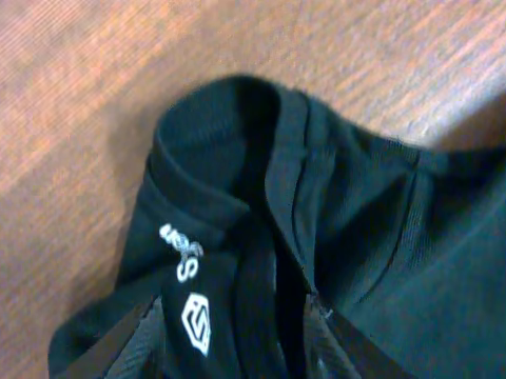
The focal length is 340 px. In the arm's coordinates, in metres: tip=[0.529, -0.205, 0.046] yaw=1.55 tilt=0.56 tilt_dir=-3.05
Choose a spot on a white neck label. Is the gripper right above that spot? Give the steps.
White neck label: at (195, 320)
Going straight down, the gripper lands at: (239, 289)
Offset right in the image ≈ -0.016 m
Offset up in the image ≈ -0.012 m
Image right, in the arm's axes = (cos(yaw), sin(yaw)) = (cos(1.55), sin(1.55)) = (0.021, 1.000)
Image up, in the arm's axes = (-sin(yaw), cos(yaw)) = (-1.000, 0.021)
Move = offset right · image right + offset up · image up = -0.016 · (0.021, 1.000) + (-0.012) · (-1.000, 0.021) = (0.012, -0.016) m
New position = tip + move = (0.529, -0.205) + (0.012, -0.016) = (0.541, -0.221) m
Length of the move = √(0.012² + (-0.016)²) = 0.02000 m
Lined up (within 0.02 m)? 0.02000 ≥ 0.02, so no
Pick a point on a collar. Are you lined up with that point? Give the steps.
Collar: at (215, 158)
Going straight down, the gripper lands at: (239, 289)
Offset right in the image ≈ -0.011 m
Offset up in the image ≈ 0.052 m
Image right, in the arm's axes = (cos(yaw), sin(yaw)) = (cos(1.55), sin(1.55)) = (0.021, 1.000)
Image up, in the arm's axes = (-sin(yaw), cos(yaw)) = (-1.000, 0.021)
Move = offset right · image right + offset up · image up = -0.011 · (0.021, 1.000) + 0.052 · (-1.000, 0.021) = (-0.052, -0.010) m
New position = tip + move = (0.529, -0.205) + (-0.052, -0.010) = (0.477, -0.215) m
Length of the move = √((-0.052)² + (-0.010)²) = 0.053 m
Lined up (within 0.02 m)? 0.053 ≥ 0.02, so no
